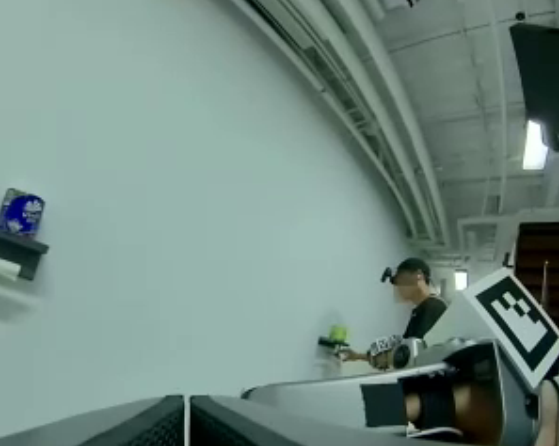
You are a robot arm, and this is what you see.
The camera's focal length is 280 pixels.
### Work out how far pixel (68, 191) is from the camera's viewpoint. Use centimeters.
62.4 cm

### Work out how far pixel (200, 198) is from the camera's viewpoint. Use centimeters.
101.6 cm

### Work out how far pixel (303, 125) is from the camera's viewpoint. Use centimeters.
173.1 cm

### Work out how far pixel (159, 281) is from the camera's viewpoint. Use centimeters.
83.8 cm

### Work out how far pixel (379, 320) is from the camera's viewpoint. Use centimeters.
273.3 cm

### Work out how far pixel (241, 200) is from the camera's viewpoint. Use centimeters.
120.7 cm

